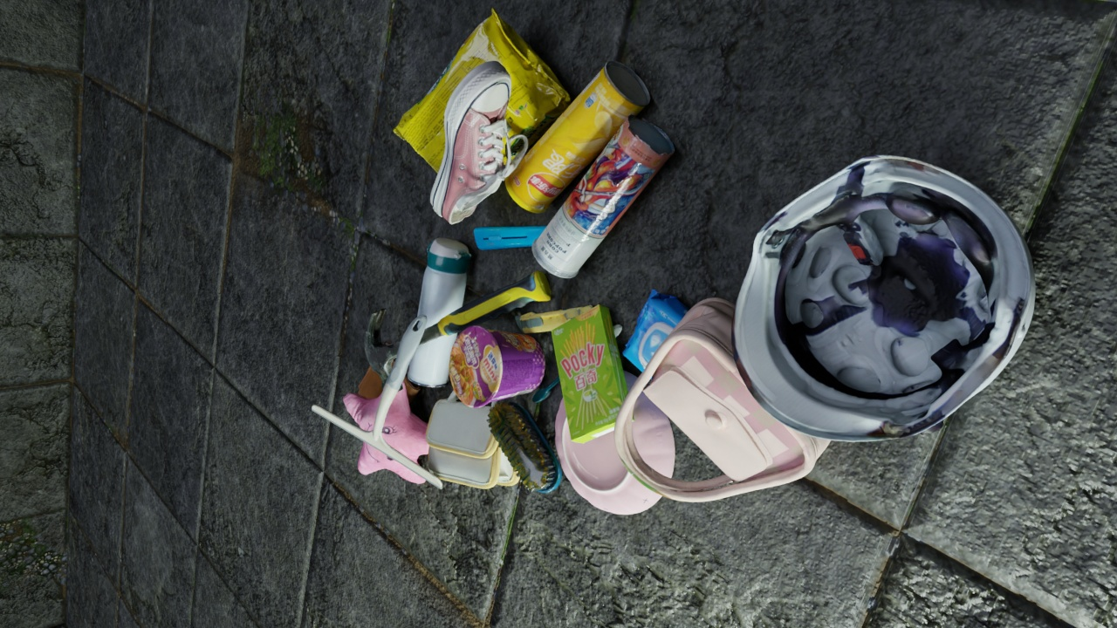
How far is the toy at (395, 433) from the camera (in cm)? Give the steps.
Edges: (403, 391), (403, 479)
Real size across the view ≈ 14.5 cm
Size in the image = 479 - 391 = 88 px
Focal length ≈ 800 px
Distance from the camera = focal length * real size / size in the image = 800 * 14.5 / 88 = 131.8 cm
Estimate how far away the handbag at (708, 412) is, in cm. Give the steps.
Edges: (689, 309), (806, 475)
Real size across the view ≈ 21.9 cm
Size in the image = sqrt((806 - 689)^2 + (475 - 309)^2) = 203 px
Distance from the camera = focal length * real size / size in the image = 800 * 21.9 / 203 = 86.3 cm
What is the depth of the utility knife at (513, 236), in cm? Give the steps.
Edges: (473, 234), (541, 233)
Real size across the view ≈ 9.7 cm
Size in the image = sqrt((541 - 473)^2 + (234 - 233)^2) = 68 px
Distance from the camera = focal length * real size / size in the image = 800 * 9.7 / 68 = 114.1 cm
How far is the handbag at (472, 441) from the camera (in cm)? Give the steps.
Edges: (451, 393), (452, 483)
Real size across the view ≈ 13.5 cm
Size in the image = sqrt((452 - 451)^2 + (483 - 393)^2) = 90 px
Distance from the camera = focal length * real size / size in the image = 800 * 13.5 / 90 = 120.0 cm
